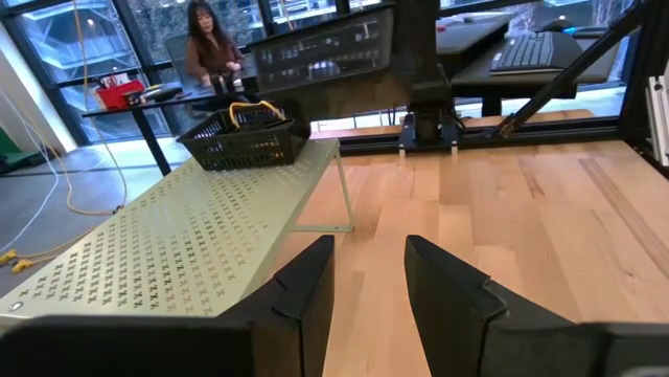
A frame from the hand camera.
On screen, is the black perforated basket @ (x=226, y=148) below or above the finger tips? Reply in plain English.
The black perforated basket @ (x=226, y=148) appears above the finger tips in the image.

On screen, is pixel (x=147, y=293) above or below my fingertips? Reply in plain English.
Pixel (x=147, y=293) appears below the fingertips in the shot.

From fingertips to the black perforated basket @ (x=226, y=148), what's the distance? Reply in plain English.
Measured from the fingertips, the black perforated basket @ (x=226, y=148) is 13.6 inches away.

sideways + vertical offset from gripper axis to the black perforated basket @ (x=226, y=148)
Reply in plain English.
In the tool frame, pointing the fingers straight at the black perforated basket @ (x=226, y=148) calls for a shift of 5.8 inches to the left and 1.4 inches down.

